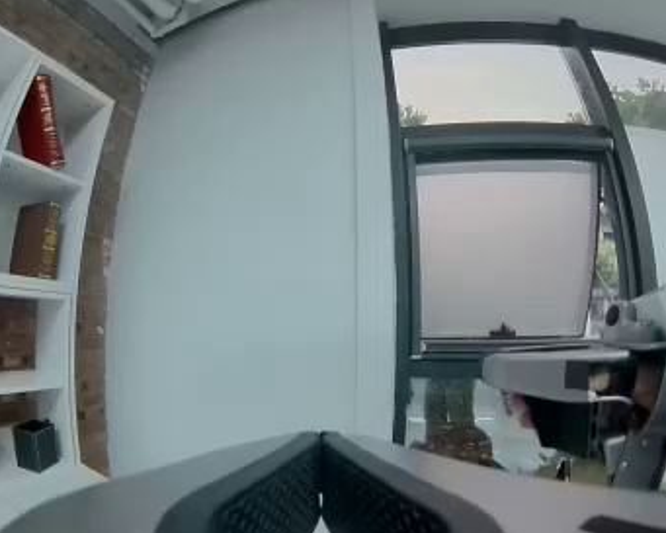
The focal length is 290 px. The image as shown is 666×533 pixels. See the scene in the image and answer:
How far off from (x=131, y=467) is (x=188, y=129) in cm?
140.6

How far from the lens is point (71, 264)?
25.94 inches

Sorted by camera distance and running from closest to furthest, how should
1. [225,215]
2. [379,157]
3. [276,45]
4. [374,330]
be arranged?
[374,330] < [379,157] < [225,215] < [276,45]

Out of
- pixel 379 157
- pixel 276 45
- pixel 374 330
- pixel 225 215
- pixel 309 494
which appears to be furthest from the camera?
pixel 276 45

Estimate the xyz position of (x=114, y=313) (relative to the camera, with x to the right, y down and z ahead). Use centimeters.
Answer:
(-89.2, 17.9, 101.5)

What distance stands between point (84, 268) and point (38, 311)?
305mm

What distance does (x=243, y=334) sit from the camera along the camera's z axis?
85.6cm

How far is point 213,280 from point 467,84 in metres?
1.29

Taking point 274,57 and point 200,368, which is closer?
point 200,368

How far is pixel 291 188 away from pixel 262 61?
2.034ft

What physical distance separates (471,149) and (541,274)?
554 millimetres

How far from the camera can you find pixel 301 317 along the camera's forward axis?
823 mm

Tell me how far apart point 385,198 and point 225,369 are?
708mm

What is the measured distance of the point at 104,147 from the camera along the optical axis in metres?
1.03

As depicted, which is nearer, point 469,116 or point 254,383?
point 254,383

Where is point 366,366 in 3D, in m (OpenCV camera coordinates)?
(0.090, 0.261, 0.747)

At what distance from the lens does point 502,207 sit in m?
1.09

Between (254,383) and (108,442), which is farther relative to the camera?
(108,442)

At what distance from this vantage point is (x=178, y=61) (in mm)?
1206

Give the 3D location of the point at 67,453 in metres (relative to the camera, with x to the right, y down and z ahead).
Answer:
(-0.765, 0.532, 0.562)

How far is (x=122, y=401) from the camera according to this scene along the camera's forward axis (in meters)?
0.94

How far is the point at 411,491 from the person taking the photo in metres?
0.06

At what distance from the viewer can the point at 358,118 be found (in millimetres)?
897
